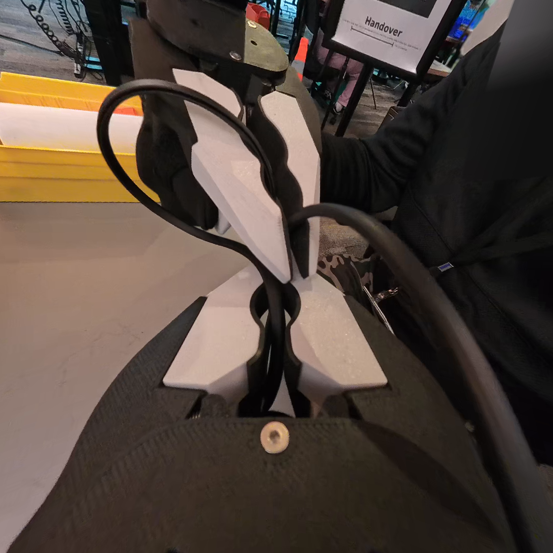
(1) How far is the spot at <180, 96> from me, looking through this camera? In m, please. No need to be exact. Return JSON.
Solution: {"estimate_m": 0.09}
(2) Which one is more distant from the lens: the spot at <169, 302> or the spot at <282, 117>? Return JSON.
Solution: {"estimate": "spot at <169, 302>"}
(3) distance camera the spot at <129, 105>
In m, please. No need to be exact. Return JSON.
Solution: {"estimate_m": 0.46}
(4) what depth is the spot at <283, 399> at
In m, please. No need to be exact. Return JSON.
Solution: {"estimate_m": 0.30}
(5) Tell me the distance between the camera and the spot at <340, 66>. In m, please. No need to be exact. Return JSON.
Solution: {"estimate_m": 2.10}
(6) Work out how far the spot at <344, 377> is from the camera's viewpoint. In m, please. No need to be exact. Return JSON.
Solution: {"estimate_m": 0.07}
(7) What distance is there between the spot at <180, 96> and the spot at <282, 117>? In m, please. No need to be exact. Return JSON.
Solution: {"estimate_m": 0.05}
